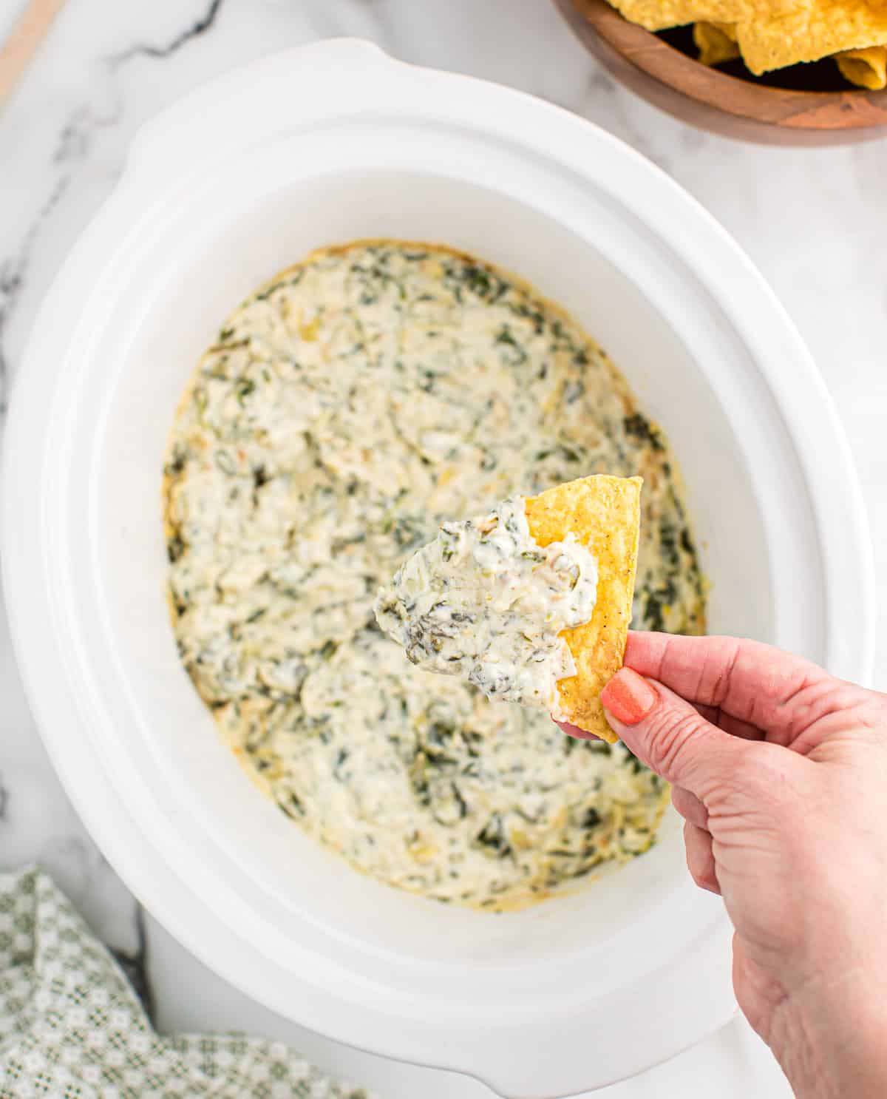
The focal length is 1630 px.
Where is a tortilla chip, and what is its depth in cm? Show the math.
Position in the image: (615, 581)
Edges: (595, 476), (597, 735)
Size in the image = sqrt((597 - 595)**2 + (735 - 476)**2) = 259 px
Real size ~ 6.3 cm
Distance = focal length * real size / size in the image = 1630 * 6.3 / 259 = 39.6 cm
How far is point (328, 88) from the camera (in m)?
0.422
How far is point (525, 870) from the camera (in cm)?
46.8
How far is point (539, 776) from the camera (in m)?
0.468
